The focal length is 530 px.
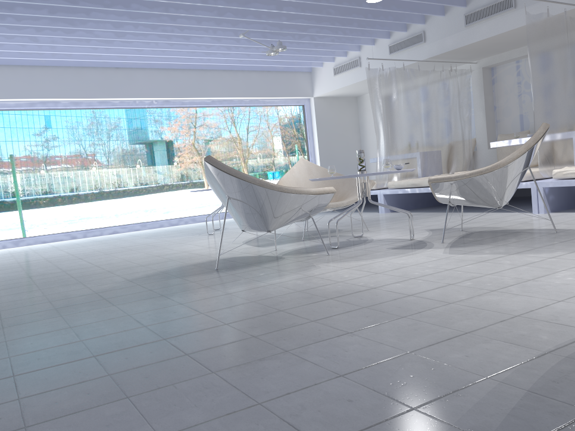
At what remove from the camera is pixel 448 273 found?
8.62 ft

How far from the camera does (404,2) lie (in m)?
6.47

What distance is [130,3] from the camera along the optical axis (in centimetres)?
549

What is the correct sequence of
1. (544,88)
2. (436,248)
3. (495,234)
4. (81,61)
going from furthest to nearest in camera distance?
(81,61), (544,88), (495,234), (436,248)

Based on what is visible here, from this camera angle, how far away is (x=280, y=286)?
2717 mm

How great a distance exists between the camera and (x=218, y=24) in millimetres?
6365

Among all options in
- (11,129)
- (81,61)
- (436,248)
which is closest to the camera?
(436,248)

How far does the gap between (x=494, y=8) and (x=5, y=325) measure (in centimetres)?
603

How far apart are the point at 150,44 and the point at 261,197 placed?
4.52 metres

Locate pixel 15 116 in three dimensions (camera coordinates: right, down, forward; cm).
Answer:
(-449, -163, 875)

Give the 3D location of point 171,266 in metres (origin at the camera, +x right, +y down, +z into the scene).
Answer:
(-0.85, 0.37, 3.86)

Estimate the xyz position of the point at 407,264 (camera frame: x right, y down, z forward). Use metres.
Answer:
(0.68, 0.28, 2.99)

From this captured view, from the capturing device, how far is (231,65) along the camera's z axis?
8.73 metres

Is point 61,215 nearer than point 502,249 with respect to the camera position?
No

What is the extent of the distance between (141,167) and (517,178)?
7592mm

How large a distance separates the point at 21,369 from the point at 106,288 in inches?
56.8

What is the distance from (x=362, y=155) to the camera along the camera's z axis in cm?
410

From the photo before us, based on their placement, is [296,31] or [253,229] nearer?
[253,229]

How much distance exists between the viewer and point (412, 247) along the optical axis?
11.9 feet

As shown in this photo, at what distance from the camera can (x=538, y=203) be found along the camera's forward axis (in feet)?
16.1

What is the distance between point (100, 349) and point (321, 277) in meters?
1.29

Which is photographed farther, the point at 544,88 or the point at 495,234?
the point at 544,88

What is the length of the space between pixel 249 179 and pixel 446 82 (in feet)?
16.3
